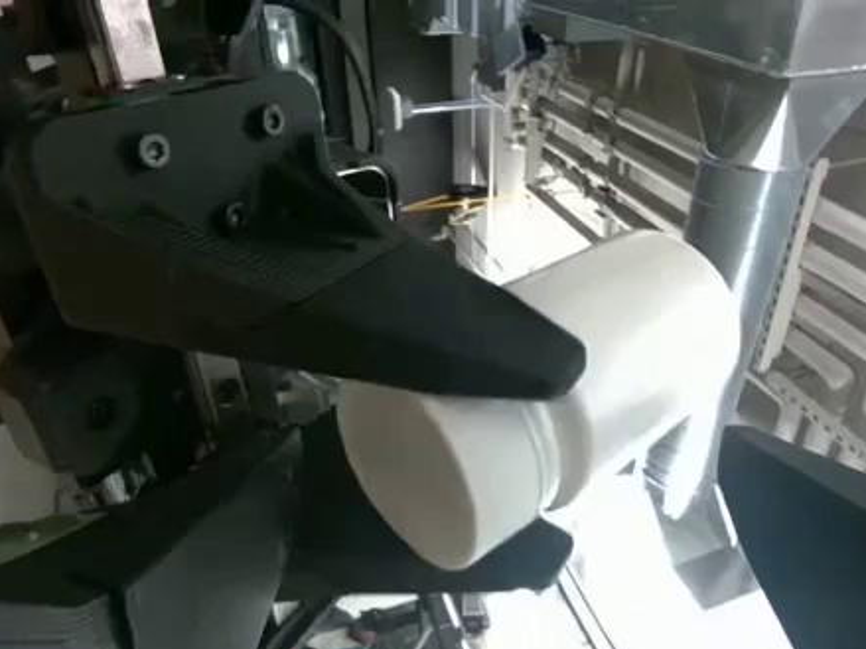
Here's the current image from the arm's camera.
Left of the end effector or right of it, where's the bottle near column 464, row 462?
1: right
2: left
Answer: 2: left
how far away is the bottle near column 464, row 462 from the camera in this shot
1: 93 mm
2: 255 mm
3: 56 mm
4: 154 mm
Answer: 1: 93 mm
